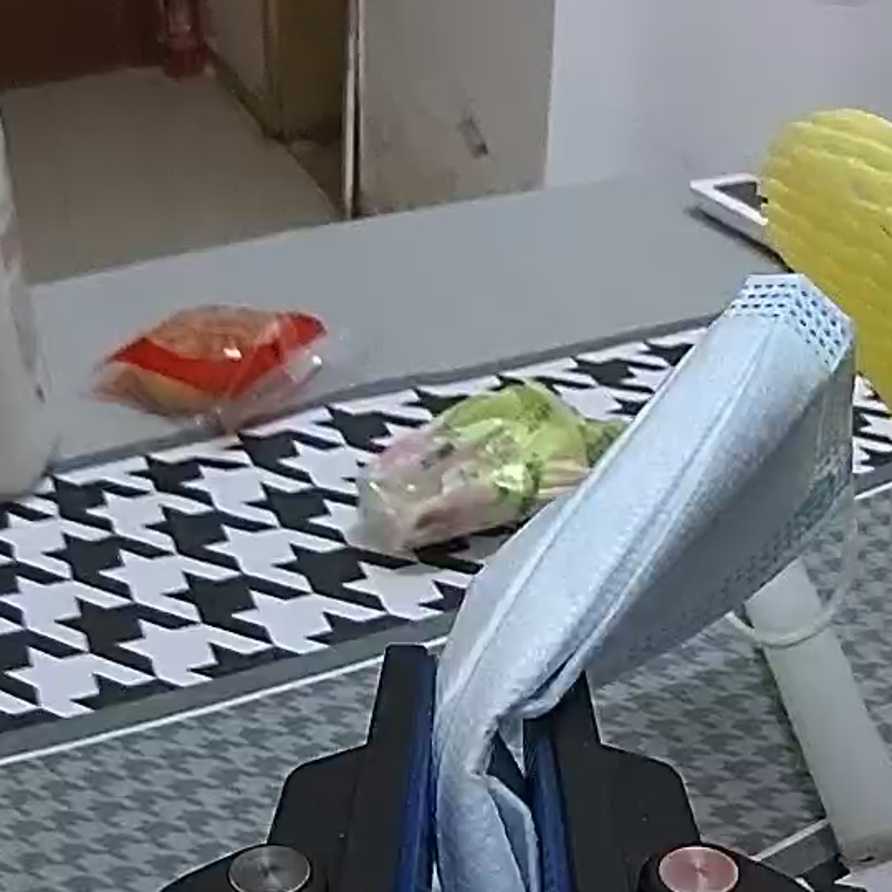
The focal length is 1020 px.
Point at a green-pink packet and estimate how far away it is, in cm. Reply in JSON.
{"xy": [470, 460], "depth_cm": 32.1}
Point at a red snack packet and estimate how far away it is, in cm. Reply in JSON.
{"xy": [214, 358], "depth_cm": 38.2}
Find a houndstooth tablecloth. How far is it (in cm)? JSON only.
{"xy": [172, 568], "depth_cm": 31.7}
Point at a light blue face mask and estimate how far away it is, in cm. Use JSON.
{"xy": [669, 484], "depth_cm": 11.7}
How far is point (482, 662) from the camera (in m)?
0.104
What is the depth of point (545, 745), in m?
0.098
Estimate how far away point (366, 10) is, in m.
1.984
